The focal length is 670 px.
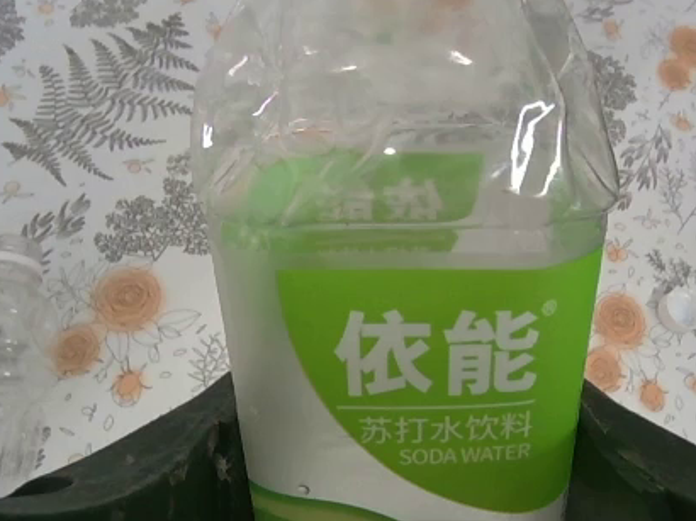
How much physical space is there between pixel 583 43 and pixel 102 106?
382 mm

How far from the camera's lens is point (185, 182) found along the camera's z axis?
0.45 metres

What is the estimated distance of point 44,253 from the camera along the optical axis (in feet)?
1.38

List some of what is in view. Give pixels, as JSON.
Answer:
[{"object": "green label band", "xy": [408, 311]}]

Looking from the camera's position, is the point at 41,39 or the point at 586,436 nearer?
the point at 586,436

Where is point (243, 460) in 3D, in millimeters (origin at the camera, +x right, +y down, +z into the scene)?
(-16, 31, 105)

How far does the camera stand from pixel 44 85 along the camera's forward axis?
0.47 metres

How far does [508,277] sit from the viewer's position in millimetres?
80

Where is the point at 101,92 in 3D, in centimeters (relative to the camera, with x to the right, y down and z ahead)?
(-16.7, -11.4, 47.0)

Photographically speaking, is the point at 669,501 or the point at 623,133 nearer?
the point at 669,501

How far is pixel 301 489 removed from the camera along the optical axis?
93 mm

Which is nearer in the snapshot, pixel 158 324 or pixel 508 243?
pixel 508 243

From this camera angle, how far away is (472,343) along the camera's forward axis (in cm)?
8.3

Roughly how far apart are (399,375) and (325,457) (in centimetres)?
1.6

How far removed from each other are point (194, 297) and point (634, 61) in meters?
0.41

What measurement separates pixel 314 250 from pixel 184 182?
0.39 m

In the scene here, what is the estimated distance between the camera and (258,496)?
10.0 centimetres

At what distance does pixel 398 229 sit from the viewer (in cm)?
8.0
